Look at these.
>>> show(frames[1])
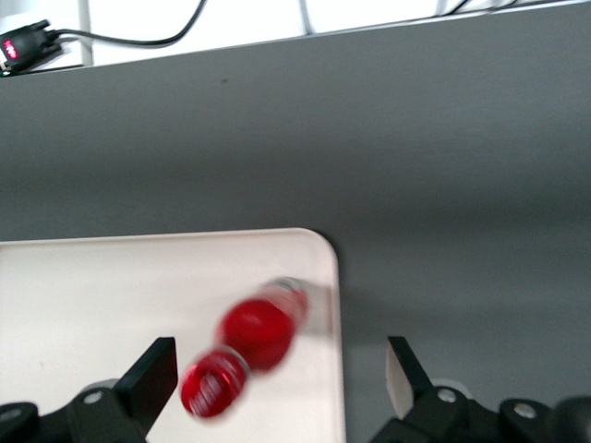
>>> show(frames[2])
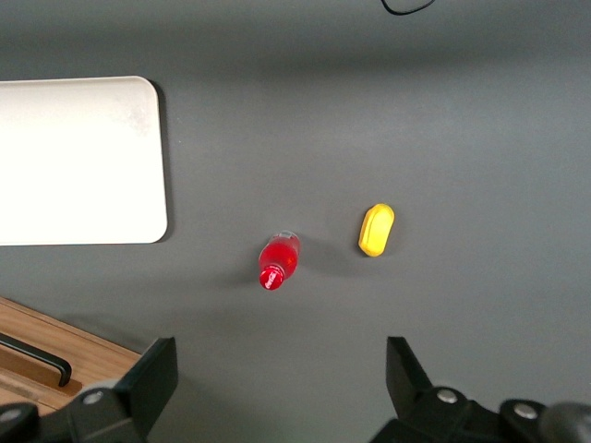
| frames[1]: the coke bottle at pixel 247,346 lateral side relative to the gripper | left |
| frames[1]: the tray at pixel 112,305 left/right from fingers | 7.0 in left |
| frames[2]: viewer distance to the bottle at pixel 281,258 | 18.5 in |
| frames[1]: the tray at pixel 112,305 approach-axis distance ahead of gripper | 7.6 in |
